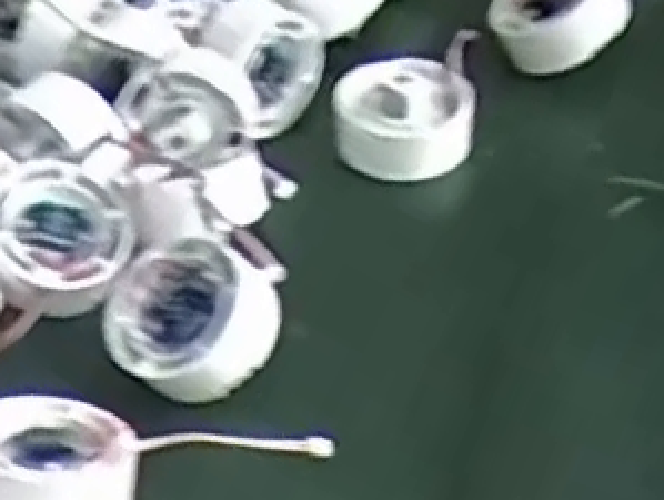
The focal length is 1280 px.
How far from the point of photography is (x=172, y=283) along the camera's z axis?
0.447 m

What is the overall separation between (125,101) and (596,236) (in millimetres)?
196

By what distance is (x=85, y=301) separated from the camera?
47.6 centimetres

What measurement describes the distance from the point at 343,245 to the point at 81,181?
0.348 ft

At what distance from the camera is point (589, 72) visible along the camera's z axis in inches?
23.29

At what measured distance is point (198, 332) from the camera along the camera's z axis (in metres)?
0.435

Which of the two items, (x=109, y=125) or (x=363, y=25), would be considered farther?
(x=363, y=25)

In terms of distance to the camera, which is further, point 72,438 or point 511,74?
point 511,74

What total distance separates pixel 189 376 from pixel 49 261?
0.077 meters

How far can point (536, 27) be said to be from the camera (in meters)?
0.566

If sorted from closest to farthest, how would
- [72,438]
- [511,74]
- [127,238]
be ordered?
[72,438] < [127,238] < [511,74]

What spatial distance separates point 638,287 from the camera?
49.5cm

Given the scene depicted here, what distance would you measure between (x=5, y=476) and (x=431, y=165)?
235 mm

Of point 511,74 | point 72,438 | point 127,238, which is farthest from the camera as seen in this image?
point 511,74

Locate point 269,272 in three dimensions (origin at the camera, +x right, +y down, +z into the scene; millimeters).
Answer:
(-21, 8, 433)

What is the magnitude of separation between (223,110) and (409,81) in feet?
0.261

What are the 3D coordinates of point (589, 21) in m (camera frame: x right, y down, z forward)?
(0.111, -0.098, 0.567)

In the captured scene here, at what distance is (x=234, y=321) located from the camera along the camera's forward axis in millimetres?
426

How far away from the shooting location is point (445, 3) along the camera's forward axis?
0.610 meters

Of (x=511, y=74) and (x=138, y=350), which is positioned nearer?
(x=138, y=350)

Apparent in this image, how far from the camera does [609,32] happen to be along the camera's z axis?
0.575 metres

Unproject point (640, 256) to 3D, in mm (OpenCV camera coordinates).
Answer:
(119, 3, 501)

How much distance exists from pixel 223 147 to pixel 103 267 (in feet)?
0.225
